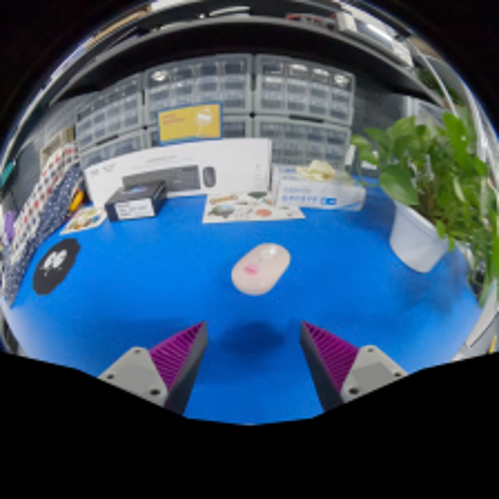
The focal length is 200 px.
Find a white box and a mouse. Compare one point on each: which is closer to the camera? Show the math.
White box: at (290, 188), depth ≈ 40.1 cm
Mouse: at (261, 268), depth ≈ 24.6 cm
Depths: 24.6 < 40.1
Closer to the camera: mouse
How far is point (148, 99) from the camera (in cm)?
33.7
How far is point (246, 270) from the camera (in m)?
0.242
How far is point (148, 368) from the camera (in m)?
0.074
